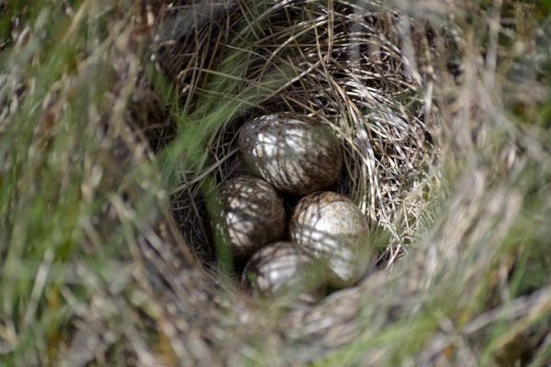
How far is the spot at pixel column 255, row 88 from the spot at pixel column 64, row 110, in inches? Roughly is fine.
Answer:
~2 inches.
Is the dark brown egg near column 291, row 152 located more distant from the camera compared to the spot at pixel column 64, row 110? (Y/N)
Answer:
Y.
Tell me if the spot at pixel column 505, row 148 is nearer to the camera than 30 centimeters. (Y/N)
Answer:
Y.
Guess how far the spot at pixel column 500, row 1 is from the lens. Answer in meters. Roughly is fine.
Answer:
~0.18 meters.
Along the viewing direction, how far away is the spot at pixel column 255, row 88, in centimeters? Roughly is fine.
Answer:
~22 centimeters.
